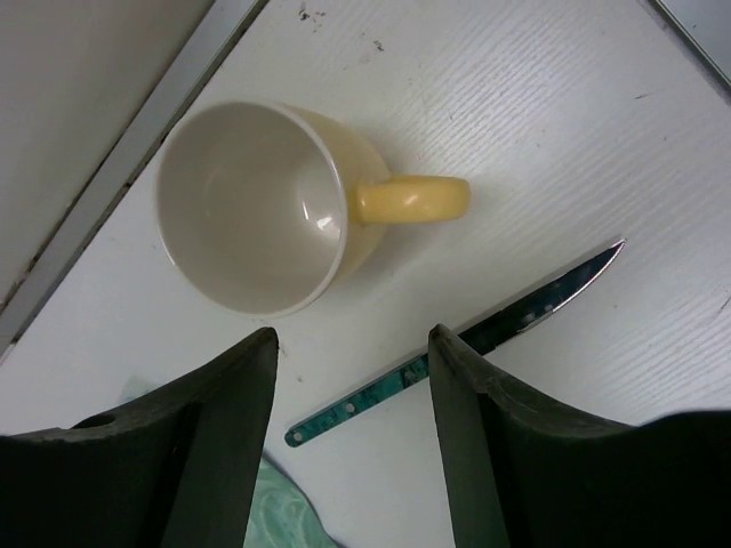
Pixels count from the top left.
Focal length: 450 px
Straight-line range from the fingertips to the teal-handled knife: 0.128 metres.
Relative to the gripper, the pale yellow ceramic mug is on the left.
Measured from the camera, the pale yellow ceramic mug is 0.241 metres away.
